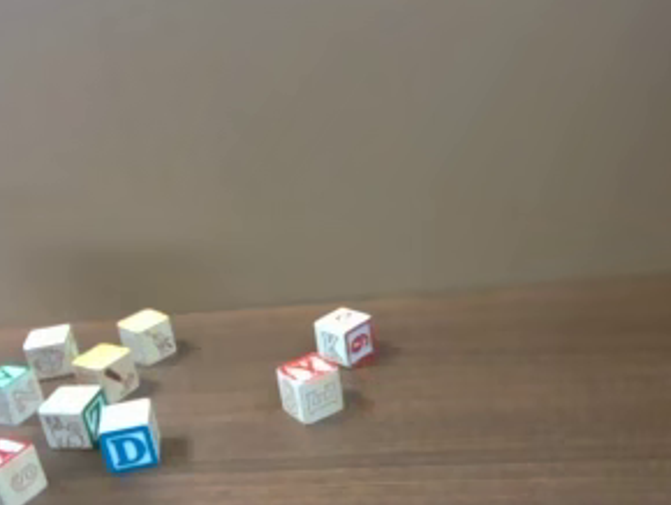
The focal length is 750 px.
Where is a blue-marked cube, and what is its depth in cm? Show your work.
Pixel: (130, 425)
Edges: (122, 404), (135, 468)
Size in the image = sqrt((135 - 122)**2 + (468 - 404)**2) = 65 px
Physical size ~ 3.8 cm
Distance from the camera = focal length * physical size / size in the image = 750 * 3.8 / 65 = 43.8 cm
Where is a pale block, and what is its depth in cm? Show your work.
Pixel: (311, 381)
Edges: (301, 359), (321, 419)
Size in the image = sqrt((321 - 301)**2 + (419 - 359)**2) = 63 px
Physical size ~ 3.9 cm
Distance from the camera = focal length * physical size / size in the image = 750 * 3.9 / 63 = 46.4 cm
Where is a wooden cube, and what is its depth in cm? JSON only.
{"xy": [1, 469], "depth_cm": 41.4}
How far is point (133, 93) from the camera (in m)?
0.57
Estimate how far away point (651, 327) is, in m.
0.53
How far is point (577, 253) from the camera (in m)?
0.61
